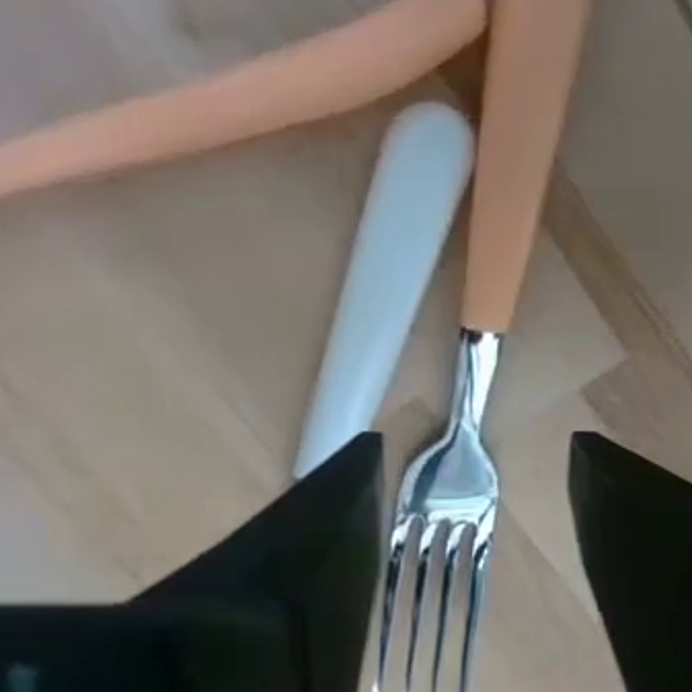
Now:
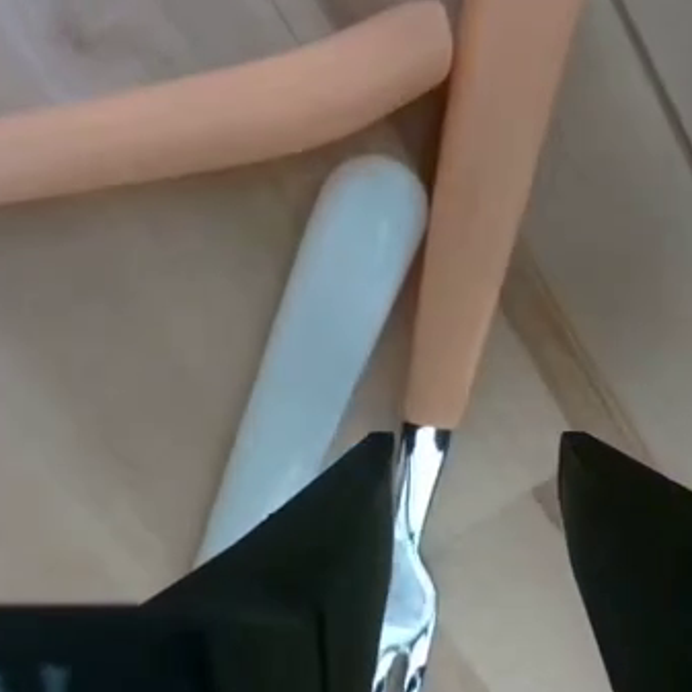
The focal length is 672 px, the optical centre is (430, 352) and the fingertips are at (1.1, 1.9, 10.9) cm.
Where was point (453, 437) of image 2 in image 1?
[505, 339]
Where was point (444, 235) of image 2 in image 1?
[486, 177]
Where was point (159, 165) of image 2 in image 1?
[237, 129]
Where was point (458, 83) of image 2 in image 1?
[495, 36]
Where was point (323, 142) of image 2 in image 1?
[377, 97]
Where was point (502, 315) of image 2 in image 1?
[546, 238]
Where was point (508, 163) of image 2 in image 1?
[541, 105]
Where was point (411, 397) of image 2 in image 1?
[466, 311]
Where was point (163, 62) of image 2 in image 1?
[255, 40]
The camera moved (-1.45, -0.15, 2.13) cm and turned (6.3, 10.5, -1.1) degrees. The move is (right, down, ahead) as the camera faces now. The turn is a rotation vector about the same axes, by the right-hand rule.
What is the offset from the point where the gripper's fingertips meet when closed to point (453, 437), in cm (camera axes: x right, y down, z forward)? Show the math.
In image 1: (505, 339)
Lens distortion: small
With the camera's turn undone = (505, 339) rotated by (-6.3, -10.5, 1.1) degrees = (381, 413)
Parallax in x = 381 - 453 = -72 px
Pixels from centre = 381 - 430 = -49 px
Depth = (focal length × move right - pixels from centre × move ahead) / parallax = (672 × (-1.45) - (-49) × 2.13) / (-72) = (-974.4 - (-104.37)) / (-72) = -870.03 / (-72) = 12.1 cm
Right of the camera = (x - centre x) × depth / focal length = (453 - 430) × 12.1 / 672 = 0.4 cm
Down from the camera = (y - centre y) × depth / focal length = (437 - 352) × 12.1 / 672 = 1.5 cm
Offset = (right, down, depth) - fingertips = (0.4, 1.5, 12.1) - (1.1, 1.9, 10.9) = (-0.7, -0.4, 1.2) cm
Would closing now pinch that exact spot? maybe
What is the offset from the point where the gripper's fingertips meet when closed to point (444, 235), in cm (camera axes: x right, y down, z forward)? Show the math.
In image 1: (486, 177)
Lens distortion: small
With the camera's turn undone = (486, 177) rotated by (-6.3, -10.5, 1.1) degrees = (365, 254)
Parallax in x = 365 - 444 = -79 px
Pixels from centre = 365 - 430 = -65 px
Depth = (focal length × move right - pixels from centre × move ahead) / parallax = (672 × (-1.45) - (-65) × 2.13) / (-79) = (-974.4 - (-138.45)) / (-79) = -835.95 / (-79) = 10.6 cm
Right of the camera = (x - centre x) × depth / focal length = (444 - 430) × 10.6 / 672 = 0.2 cm
Down from the camera = (y - centre y) × depth / focal length = (235 - 352) × 10.6 / 672 = -1.8 cm
Offset = (right, down, depth) - fingertips = (0.2, -1.8, 10.6) - (1.1, 1.9, 10.9) = (-0.9, -3.7, -0.3) cm
Would closing now pinch that exact spot? no
